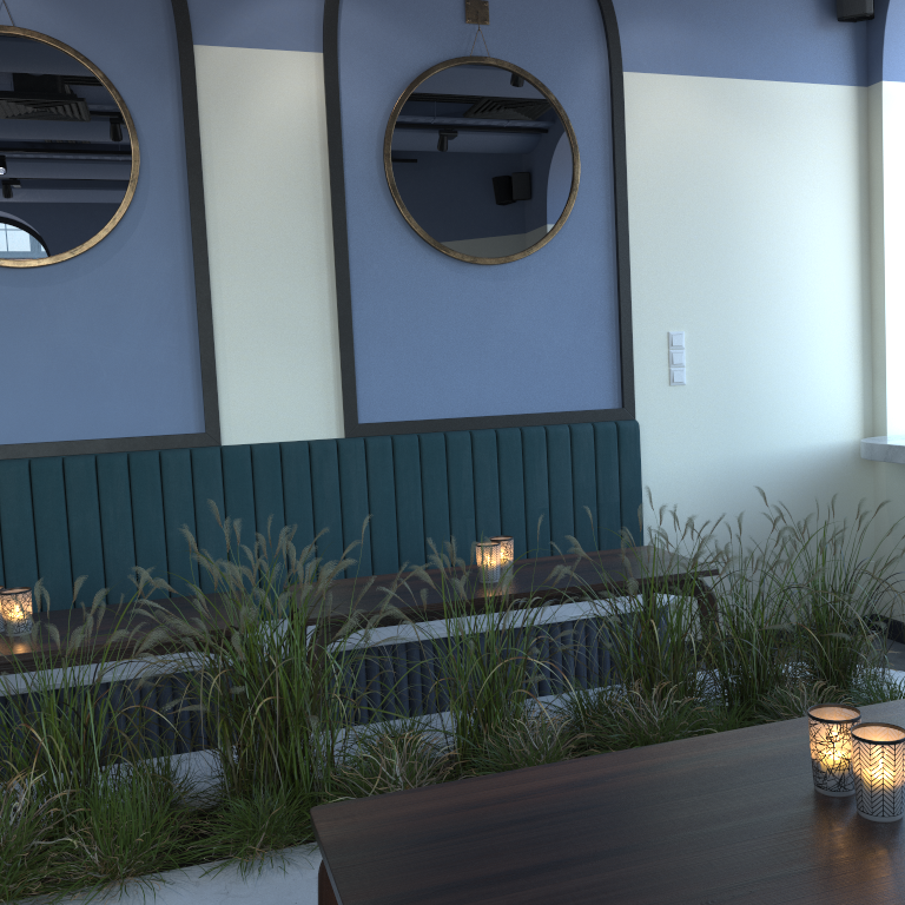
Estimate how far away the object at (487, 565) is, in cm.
321.8
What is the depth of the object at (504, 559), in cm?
330.8
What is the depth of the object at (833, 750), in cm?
157.9
